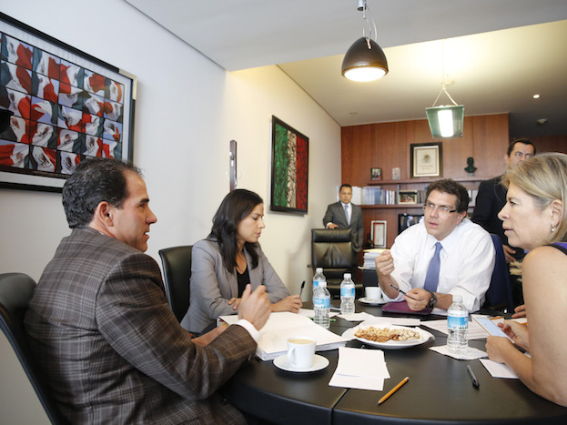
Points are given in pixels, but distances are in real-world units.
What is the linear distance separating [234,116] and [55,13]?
1776 mm

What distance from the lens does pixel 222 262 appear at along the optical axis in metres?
2.13

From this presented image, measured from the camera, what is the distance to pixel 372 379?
1.00 meters

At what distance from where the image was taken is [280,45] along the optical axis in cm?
298

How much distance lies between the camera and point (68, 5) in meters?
2.08

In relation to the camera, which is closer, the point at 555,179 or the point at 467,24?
the point at 555,179

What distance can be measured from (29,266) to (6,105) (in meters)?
0.75

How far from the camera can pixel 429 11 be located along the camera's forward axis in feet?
8.17

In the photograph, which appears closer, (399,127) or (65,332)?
(65,332)

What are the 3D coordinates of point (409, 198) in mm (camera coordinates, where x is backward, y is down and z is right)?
(-6645, -232, 2133)

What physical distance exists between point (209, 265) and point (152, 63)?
4.97 feet

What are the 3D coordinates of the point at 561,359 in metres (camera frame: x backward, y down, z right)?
(-0.87, 0.33, 0.62)

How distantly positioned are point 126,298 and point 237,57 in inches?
108

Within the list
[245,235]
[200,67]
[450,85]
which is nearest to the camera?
[245,235]

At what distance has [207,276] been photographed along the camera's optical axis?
201 cm

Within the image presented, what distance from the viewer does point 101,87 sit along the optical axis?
88.3 inches

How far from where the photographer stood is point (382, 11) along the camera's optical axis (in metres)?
2.49

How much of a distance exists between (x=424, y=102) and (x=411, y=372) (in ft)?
17.6

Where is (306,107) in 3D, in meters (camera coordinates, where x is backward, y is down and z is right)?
(-5.37, -1.43, 0.31)

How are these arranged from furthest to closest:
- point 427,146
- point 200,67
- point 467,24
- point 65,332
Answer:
point 427,146 > point 200,67 > point 467,24 > point 65,332

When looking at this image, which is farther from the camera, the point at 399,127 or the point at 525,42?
the point at 399,127

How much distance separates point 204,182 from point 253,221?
1.10 m

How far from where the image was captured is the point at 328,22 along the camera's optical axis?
8.63ft
